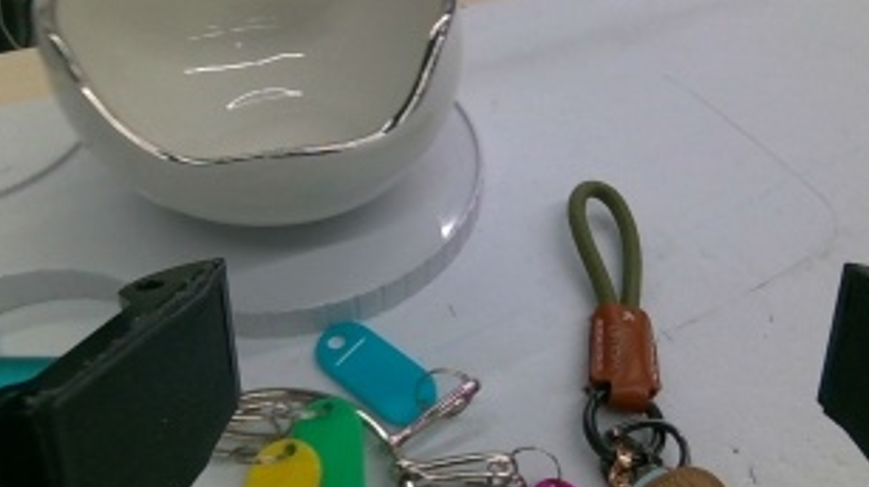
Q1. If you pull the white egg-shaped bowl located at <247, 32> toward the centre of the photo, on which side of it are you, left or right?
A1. right

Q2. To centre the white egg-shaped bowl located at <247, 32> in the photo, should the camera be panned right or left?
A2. left

